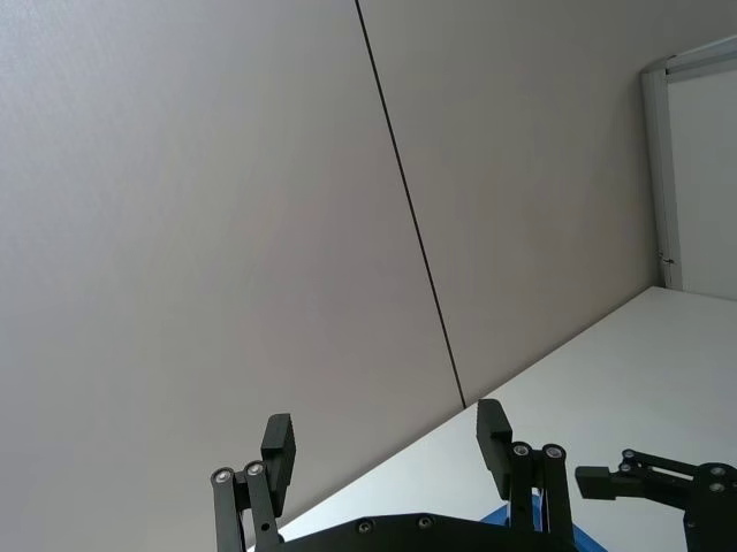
- distance camera to point (310, 354): 50 cm
- dist point (302, 177) to point (720, 373): 55 cm
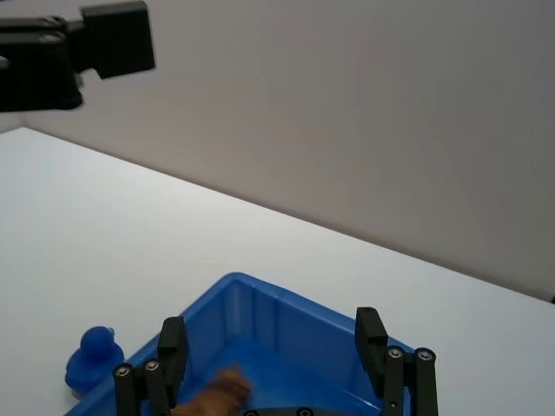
- distance camera to point (219, 241): 50 cm
- dist point (309, 94) to point (540, 213): 27 cm
